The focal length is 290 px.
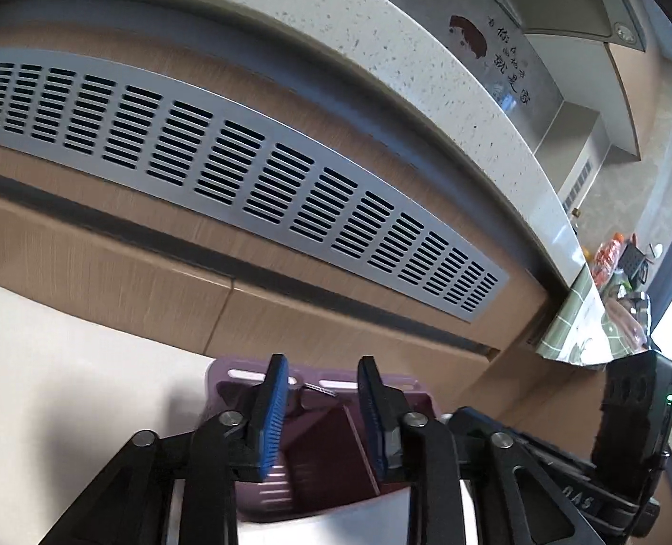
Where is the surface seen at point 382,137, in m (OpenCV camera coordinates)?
(0.034, -0.099, 0.195)

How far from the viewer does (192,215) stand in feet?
0.614

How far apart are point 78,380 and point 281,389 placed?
202 millimetres

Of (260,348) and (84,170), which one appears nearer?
(84,170)

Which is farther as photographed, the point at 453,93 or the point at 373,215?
the point at 373,215

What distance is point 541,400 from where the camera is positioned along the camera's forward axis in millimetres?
624

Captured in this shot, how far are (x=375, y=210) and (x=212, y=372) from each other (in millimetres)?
166

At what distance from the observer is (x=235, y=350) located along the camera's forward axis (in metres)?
0.271

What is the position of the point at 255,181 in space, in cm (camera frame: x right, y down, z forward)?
(-5.5, -6.3, 18.8)

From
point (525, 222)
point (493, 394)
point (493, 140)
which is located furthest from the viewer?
point (493, 394)

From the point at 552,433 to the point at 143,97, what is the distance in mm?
1003

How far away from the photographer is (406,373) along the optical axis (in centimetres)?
37.7

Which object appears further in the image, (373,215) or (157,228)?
(373,215)

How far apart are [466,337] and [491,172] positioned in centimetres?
24.5

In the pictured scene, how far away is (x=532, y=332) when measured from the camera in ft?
1.459

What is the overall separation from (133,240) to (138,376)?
0.381ft

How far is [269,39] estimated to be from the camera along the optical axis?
0.441 feet

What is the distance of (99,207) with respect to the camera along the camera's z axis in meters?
0.157

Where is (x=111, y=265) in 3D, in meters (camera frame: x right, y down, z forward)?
(-0.182, -0.008, 0.186)

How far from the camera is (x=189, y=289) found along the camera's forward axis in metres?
0.222

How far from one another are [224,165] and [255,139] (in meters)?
0.027

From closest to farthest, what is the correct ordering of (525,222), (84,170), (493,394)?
(84,170) → (525,222) → (493,394)

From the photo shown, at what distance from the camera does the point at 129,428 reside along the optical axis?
0.158 m
